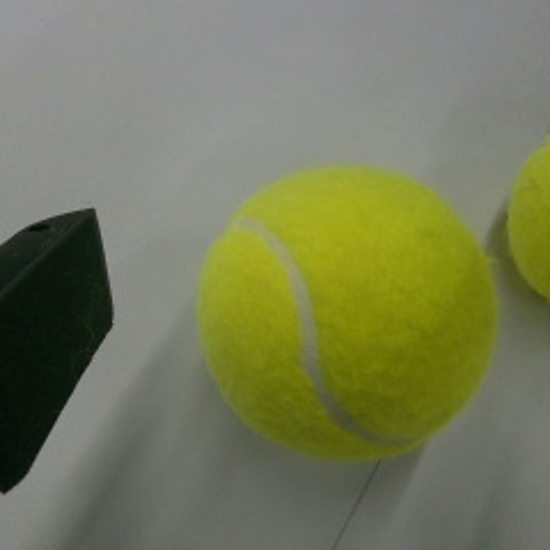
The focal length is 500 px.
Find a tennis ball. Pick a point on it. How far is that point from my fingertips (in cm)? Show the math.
Where the fingertips would meet: at (324, 253), depth ≈ 10.8 cm
Tennis ball: at (347, 299), depth ≈ 8.6 cm
Ahead = object depth - fingertip depth = 8.6 - 10.8 = -2.2 cm
Right of the fingertips ≈ 0.3 cm
Down from the fingertips ≈ 0.9 cm
Total distance = √(ahead² + right² + down²) = √((-2.2)² + 0.3² + 0.9²) = 2.4 cm
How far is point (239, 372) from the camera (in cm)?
9.6
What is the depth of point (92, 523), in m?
0.123
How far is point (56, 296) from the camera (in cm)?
7.7
